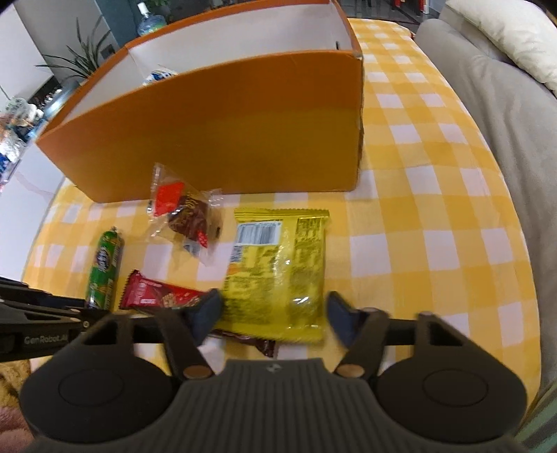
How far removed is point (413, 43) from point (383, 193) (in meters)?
0.39

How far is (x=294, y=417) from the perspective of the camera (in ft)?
0.14

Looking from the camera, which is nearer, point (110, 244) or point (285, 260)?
point (285, 260)

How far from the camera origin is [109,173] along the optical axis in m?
0.21

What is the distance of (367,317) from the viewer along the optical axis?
94 mm

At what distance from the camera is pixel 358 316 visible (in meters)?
0.10

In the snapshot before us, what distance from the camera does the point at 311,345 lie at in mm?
152

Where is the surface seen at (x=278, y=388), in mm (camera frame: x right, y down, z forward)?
(1, 33, 50)

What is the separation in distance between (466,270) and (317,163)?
135 mm

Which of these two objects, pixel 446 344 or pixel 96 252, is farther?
pixel 96 252

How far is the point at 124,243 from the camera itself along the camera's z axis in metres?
0.22

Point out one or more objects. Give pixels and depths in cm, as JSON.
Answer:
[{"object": "yellow packet", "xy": [279, 265], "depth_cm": 16.0}]

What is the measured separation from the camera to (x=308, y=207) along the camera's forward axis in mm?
200

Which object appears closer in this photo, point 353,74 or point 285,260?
point 353,74

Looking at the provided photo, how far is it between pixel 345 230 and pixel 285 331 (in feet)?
0.28

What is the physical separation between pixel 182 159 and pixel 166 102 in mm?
53

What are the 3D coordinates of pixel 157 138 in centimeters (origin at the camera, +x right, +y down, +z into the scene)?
(-8.5, -7.0, 16.6)

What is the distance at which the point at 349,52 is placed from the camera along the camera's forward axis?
10.3cm
